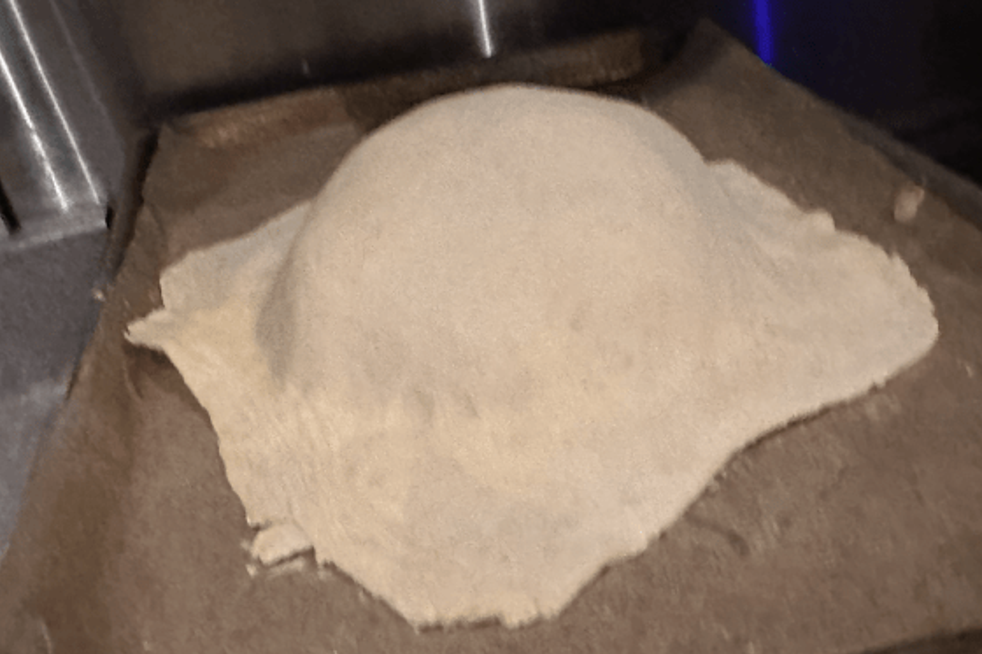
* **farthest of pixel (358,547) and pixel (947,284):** Pixel (947,284).
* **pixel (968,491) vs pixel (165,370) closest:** Pixel (968,491).
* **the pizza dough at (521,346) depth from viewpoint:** 44.5 centimetres.
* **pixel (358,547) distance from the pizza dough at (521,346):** 9.7 centimetres.
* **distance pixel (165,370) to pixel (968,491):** 32.6 centimetres.
